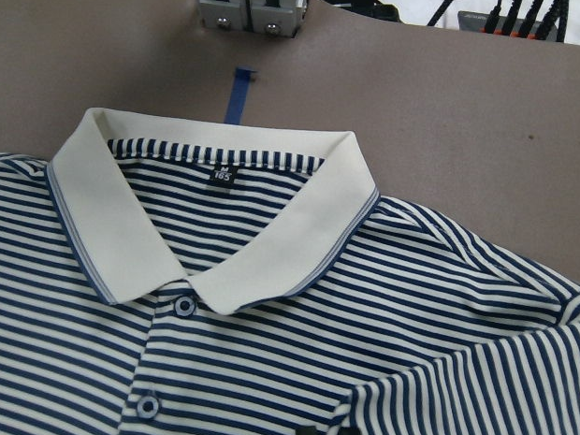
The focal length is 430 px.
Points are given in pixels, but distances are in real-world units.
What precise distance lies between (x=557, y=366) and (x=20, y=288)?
0.916 feet

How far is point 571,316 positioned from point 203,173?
0.696 ft

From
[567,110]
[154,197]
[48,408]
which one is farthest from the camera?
[567,110]

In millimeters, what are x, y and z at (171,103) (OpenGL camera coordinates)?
(-75, 72, -273)

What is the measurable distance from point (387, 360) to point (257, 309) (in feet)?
0.235

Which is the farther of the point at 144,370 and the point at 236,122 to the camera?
the point at 236,122

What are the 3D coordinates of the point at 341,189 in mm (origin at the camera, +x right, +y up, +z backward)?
(29, 16, -245)

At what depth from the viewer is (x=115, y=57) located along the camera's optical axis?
0.284 metres

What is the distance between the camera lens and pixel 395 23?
0.977 feet

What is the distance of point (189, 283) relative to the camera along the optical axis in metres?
0.226

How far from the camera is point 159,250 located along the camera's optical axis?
0.767 feet

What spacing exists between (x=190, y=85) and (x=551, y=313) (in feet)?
0.811

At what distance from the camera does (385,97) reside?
0.278 m

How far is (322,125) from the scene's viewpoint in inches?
10.65

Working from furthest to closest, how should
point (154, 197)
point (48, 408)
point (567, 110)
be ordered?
1. point (567, 110)
2. point (154, 197)
3. point (48, 408)

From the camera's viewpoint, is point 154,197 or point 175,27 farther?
point 175,27

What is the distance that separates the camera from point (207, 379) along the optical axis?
0.214 meters

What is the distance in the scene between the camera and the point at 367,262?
0.239 m

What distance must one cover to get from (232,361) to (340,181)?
0.370 feet

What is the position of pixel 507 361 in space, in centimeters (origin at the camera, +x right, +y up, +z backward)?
(11.0, -7.3, -21.7)

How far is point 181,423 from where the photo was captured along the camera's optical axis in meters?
0.206

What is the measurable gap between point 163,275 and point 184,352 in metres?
0.041

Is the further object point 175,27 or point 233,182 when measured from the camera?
point 175,27
